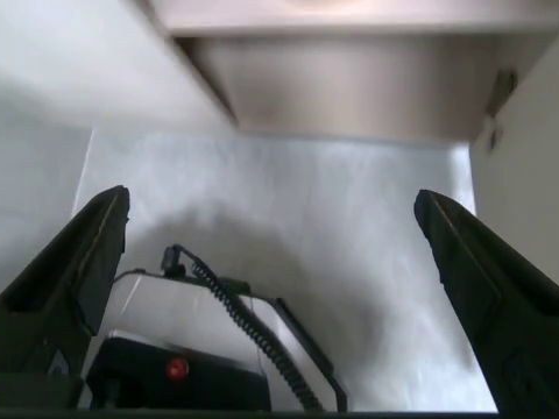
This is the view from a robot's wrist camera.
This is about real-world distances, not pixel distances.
[INFO] the spot at pixel (409, 338) to the spot at pixel (291, 176) straight line: 37.0 centimetres
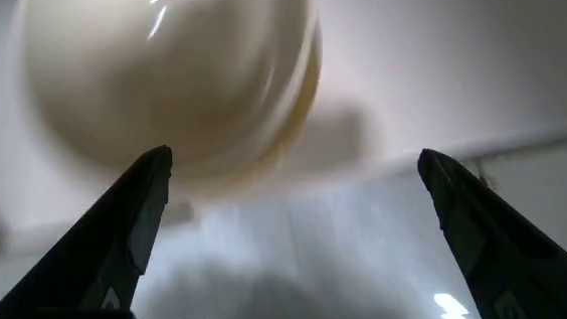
[INFO] the spot at pixel (74, 202) to the spot at pixel (158, 295) straight line: 51.4 centimetres
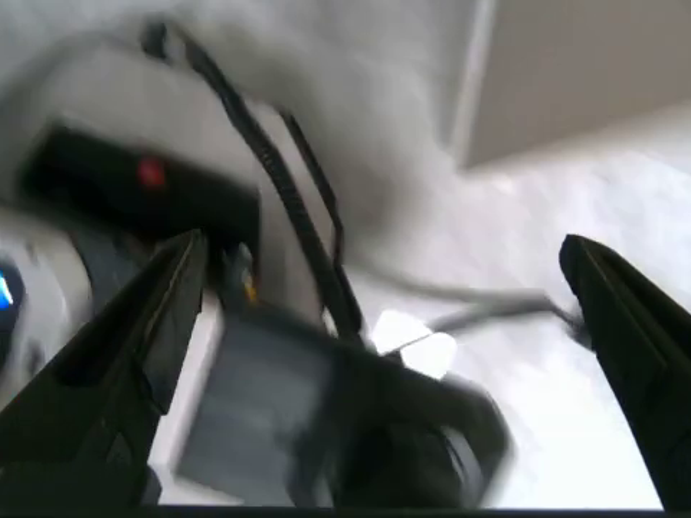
[INFO] the spot at pixel (508, 356) to the spot at pixel (346, 71) straight line: 54.4 centimetres
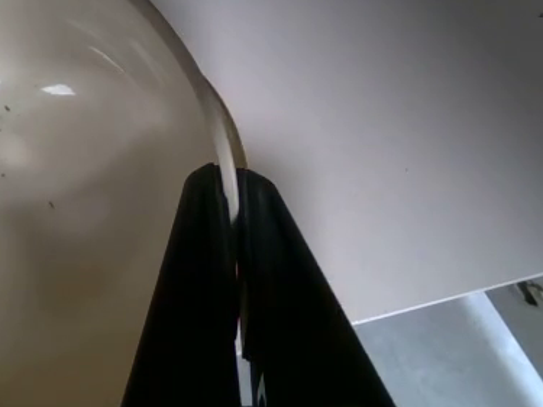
[INFO] the spot at pixel (526, 385) to the spot at pixel (359, 209) straight line: 47.2 centimetres
